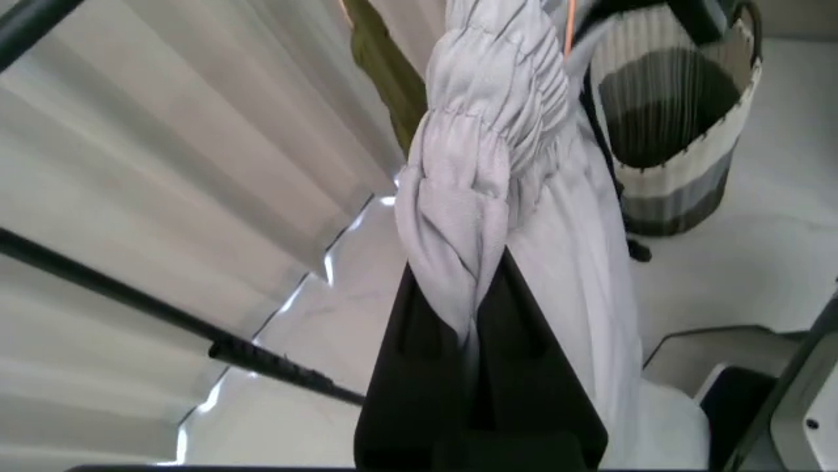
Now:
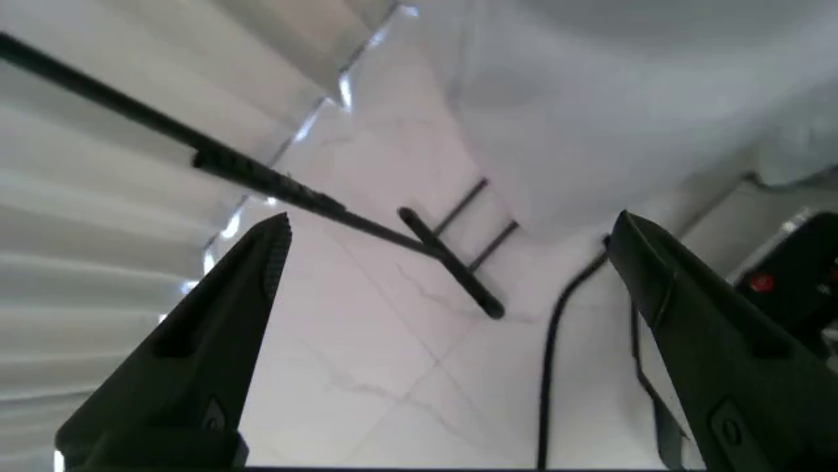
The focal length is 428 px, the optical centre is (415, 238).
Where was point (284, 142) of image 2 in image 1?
[271, 314]
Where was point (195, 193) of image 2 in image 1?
[181, 368]
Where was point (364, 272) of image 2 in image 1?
[346, 442]
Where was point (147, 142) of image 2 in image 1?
[144, 322]
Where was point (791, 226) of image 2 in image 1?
[711, 377]
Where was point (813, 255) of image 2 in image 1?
[735, 402]
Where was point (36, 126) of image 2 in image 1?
[47, 314]
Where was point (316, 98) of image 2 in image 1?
[301, 275]
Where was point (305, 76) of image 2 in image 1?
[294, 258]
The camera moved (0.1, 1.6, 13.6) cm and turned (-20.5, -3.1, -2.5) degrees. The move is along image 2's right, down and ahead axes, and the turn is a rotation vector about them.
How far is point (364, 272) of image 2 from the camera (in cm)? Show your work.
In image 1: (346, 442)
Lens distortion: small
With the camera's turn undone = (346, 442) rotated by (20.5, 3.1, 2.5) degrees = (370, 272)
Disparity in x = 370 − 364 = 6 px, too small to triangulate
Depth by eye ≈ 126.1 cm
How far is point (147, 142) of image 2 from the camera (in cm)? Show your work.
In image 1: (144, 322)
Lens distortion: small
With the camera's turn undone = (144, 322) rotated by (20.5, 3.1, 2.5) degrees = (176, 156)
Disparity in x = 176 − 147 = 29 px
Pixels from centre = 176 − 415 = -239 px
Depth = (focal length × move right − pixels from centre × move ahead) ÷ disparity = (428 × 0.1 − (-239) × 13.6) ÷ 29 = (42.8 − (-3250.4)) ÷ 29 = 3293.2 ÷ 29 = 113.6 cm
